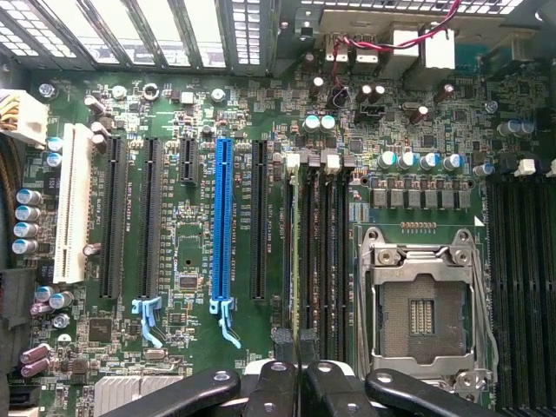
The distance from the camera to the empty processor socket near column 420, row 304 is 8 inches.
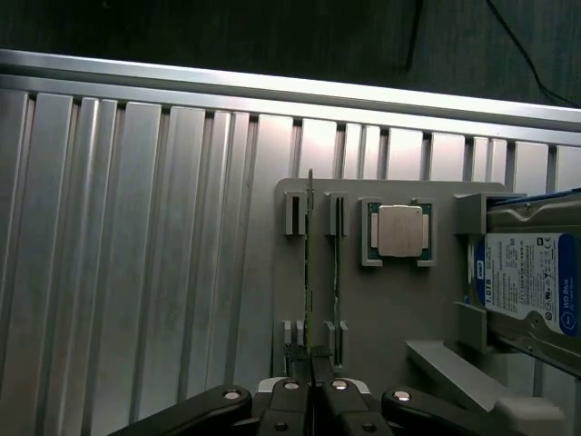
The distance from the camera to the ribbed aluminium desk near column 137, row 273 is 12 inches.
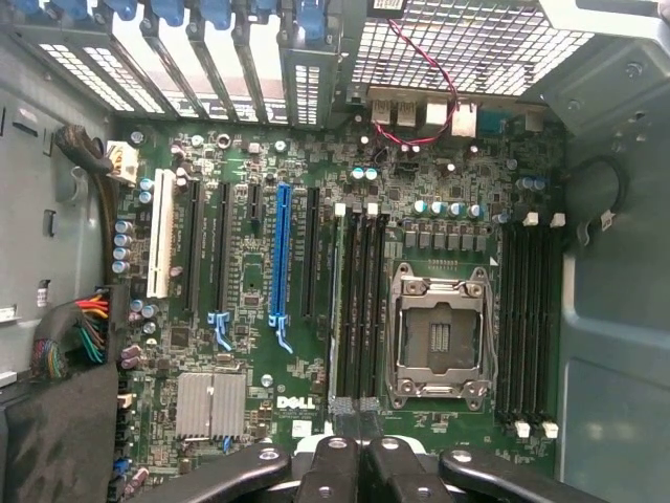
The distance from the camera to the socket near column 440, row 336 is 12 inches.
